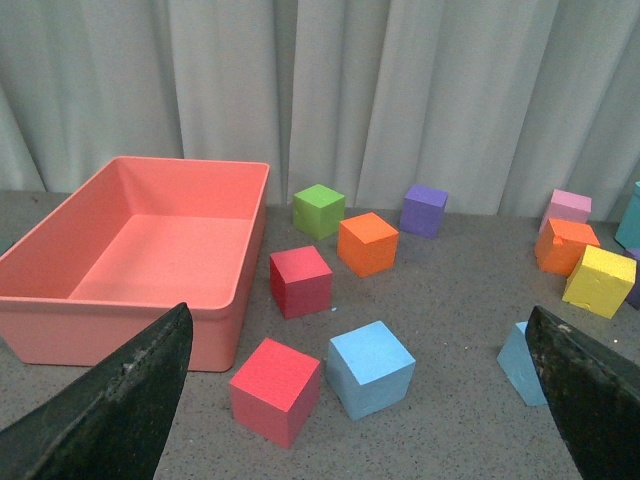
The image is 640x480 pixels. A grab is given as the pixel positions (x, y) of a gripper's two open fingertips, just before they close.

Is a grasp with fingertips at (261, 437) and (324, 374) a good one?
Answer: Yes

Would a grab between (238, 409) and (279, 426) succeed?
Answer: No

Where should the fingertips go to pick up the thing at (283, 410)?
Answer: [[225, 399], [319, 404]]

